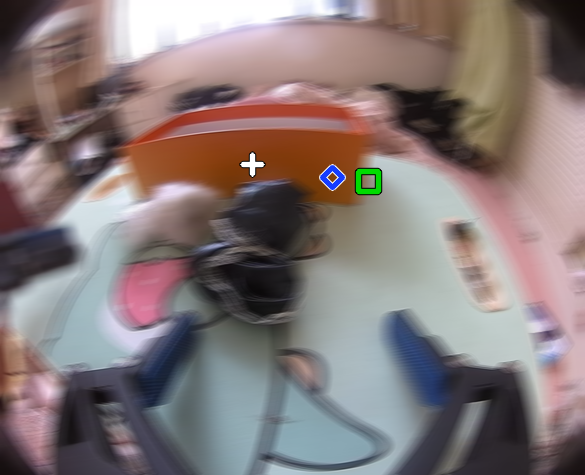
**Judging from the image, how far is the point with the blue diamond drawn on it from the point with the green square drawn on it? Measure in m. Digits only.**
0.079

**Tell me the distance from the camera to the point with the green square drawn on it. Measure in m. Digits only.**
0.243

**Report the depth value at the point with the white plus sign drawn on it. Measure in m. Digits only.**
0.188

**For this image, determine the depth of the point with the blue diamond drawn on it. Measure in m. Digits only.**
0.189

